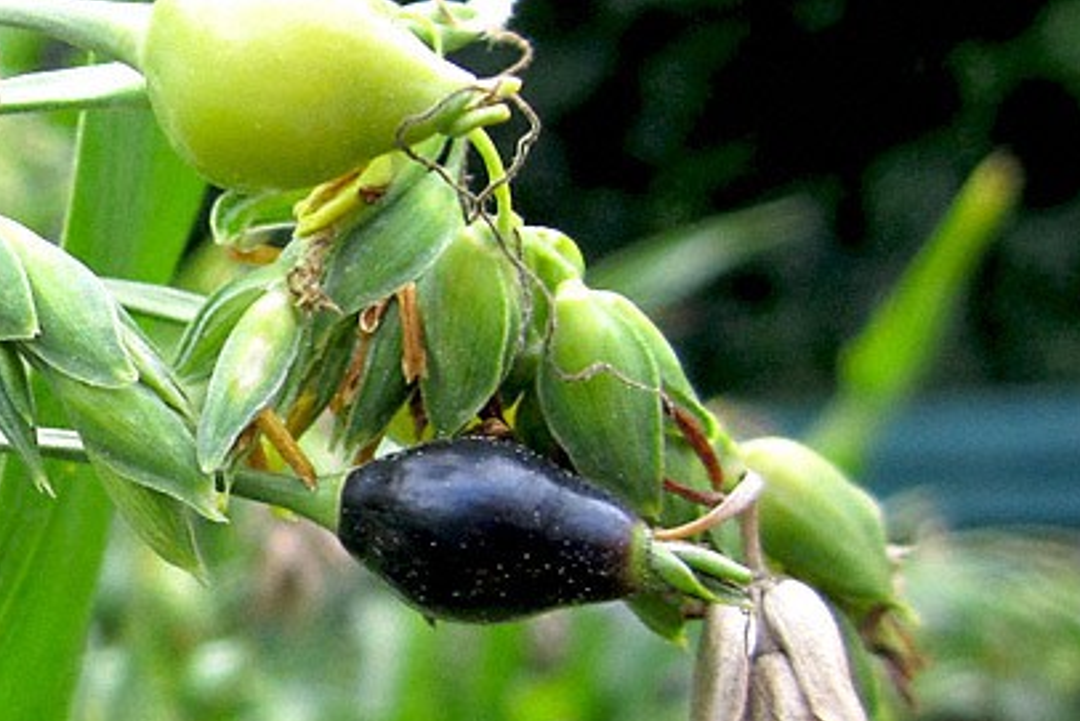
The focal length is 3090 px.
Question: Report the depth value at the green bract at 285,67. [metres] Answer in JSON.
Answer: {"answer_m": 0.095}

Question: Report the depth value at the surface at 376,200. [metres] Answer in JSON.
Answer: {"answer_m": 0.101}

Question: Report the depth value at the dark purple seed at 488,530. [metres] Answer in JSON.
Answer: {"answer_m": 0.099}

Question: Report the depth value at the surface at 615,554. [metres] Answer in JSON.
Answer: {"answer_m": 0.100}

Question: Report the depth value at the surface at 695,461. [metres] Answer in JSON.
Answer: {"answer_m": 0.111}

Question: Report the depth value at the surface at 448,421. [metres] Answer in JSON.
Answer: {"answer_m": 0.103}

